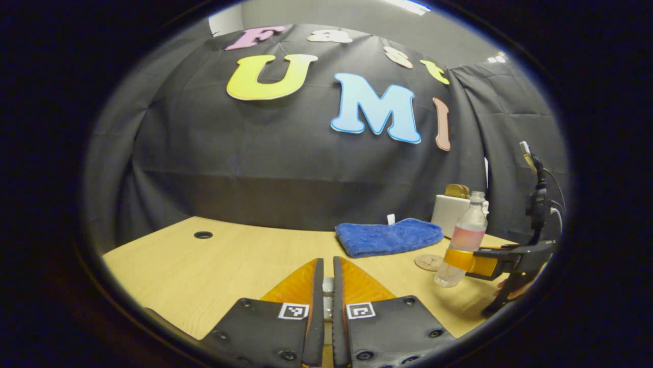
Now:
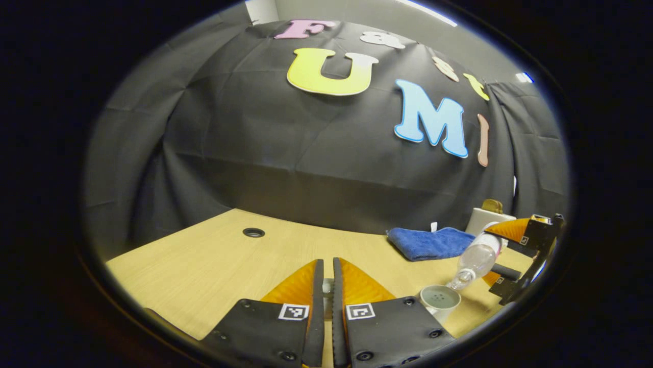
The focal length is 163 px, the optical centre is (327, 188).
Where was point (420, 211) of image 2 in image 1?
[371, 204]
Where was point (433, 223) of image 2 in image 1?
[390, 215]
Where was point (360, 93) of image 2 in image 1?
[294, 93]
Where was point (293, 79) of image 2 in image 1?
[231, 90]
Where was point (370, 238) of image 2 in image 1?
[317, 236]
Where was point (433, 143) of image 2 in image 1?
[377, 132]
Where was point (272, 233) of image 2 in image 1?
[220, 235]
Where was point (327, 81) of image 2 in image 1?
[262, 86]
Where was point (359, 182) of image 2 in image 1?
[297, 180]
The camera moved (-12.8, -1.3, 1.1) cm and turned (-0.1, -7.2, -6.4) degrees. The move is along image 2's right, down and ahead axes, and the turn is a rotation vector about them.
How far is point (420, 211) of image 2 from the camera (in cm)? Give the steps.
In image 1: (371, 204)
Lens distortion: too large to triangulate
Depth ≈ 52.6 cm
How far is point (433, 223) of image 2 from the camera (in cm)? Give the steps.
In image 1: (390, 215)
Lens distortion: too large to triangulate
Depth ≈ 53.3 cm
